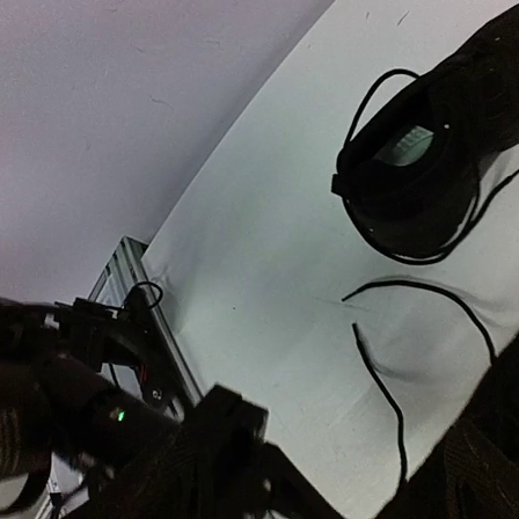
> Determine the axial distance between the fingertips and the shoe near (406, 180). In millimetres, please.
201 mm
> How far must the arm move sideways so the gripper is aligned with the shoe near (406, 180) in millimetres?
right: 59 mm
